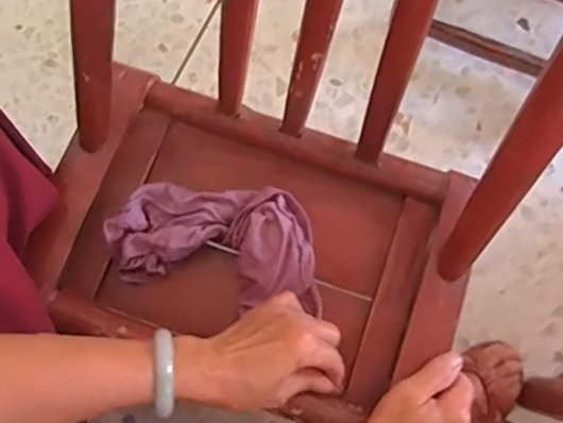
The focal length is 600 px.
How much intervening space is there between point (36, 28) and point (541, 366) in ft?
2.85

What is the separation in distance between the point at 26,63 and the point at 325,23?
0.62 metres

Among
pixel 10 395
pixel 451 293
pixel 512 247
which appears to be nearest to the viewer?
pixel 10 395

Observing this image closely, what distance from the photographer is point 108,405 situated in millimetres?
393

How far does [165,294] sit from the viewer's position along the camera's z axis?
1.791 feet

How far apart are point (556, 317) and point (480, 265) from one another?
0.12 meters

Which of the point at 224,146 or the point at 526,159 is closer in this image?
the point at 526,159

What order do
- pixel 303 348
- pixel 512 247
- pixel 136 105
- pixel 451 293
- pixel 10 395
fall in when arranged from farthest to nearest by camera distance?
1. pixel 512 247
2. pixel 136 105
3. pixel 451 293
4. pixel 303 348
5. pixel 10 395

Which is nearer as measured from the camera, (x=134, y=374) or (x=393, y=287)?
(x=134, y=374)

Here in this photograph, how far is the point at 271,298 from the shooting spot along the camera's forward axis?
1.686 feet

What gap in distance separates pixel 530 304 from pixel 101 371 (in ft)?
2.06

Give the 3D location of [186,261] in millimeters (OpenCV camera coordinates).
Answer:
(-88, 47, 557)

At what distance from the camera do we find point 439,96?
2.920 ft

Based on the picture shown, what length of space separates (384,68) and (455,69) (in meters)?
0.49

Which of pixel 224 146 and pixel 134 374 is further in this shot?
pixel 224 146

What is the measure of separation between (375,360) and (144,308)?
209mm

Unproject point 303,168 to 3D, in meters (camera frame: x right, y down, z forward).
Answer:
(0.021, -0.041, 0.574)

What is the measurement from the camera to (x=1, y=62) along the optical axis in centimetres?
89.6

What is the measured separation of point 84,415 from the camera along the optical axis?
1.272 feet

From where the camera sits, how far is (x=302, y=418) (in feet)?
1.65

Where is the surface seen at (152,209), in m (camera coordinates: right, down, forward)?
(-0.115, -0.001, 0.539)

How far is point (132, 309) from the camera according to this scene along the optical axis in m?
0.54

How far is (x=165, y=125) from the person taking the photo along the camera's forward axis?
1.902 feet
